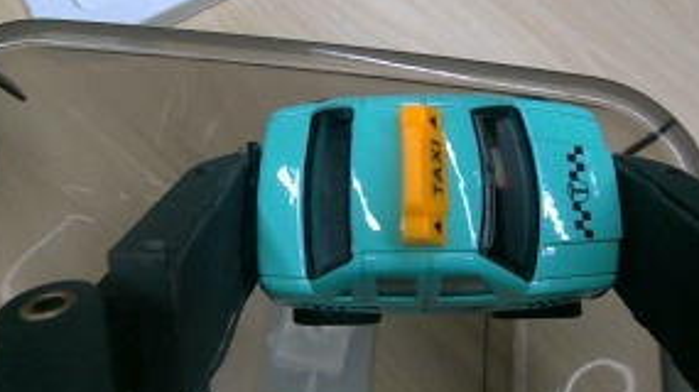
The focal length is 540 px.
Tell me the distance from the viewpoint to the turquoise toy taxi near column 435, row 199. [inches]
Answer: 3.2 in
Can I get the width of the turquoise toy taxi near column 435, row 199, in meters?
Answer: 0.034 m
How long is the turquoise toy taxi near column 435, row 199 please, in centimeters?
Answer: 5.8 cm
